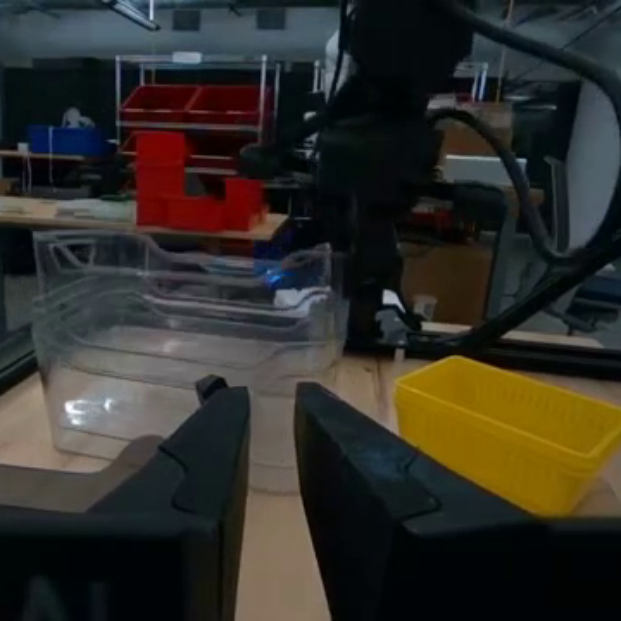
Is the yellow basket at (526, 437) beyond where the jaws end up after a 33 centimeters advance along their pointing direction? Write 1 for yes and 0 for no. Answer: 0
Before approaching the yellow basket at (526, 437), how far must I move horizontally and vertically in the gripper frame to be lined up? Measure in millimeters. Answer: 199 millimeters right; 160 millimeters down.
